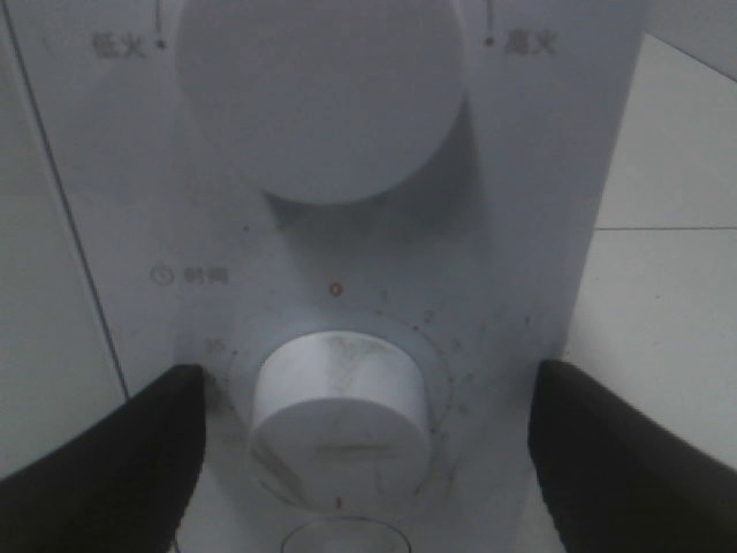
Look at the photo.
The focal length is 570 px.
0.03 m forward along the gripper axis — would that still leave it short of the round button located at 340,536? True or false?
false
Relative to the gripper's current aim, how far over and up or down is the round button located at 340,536? [meters]
0.007 m left, 0.052 m down
